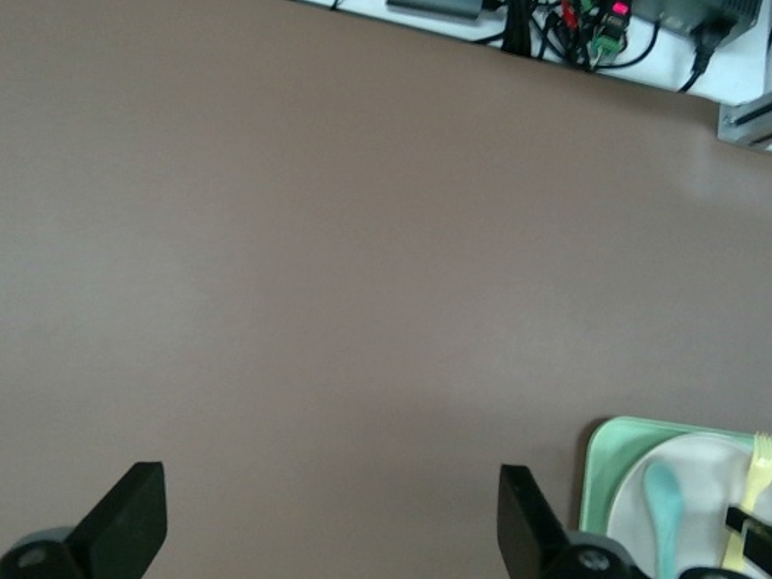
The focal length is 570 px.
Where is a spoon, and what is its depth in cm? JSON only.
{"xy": [660, 481], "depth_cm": 52.9}
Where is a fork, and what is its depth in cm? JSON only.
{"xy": [761, 474], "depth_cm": 54.1}
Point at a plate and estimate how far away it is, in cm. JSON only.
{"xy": [708, 464], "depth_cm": 54.4}
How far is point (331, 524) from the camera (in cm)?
49.8
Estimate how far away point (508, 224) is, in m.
0.550
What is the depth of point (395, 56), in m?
0.547
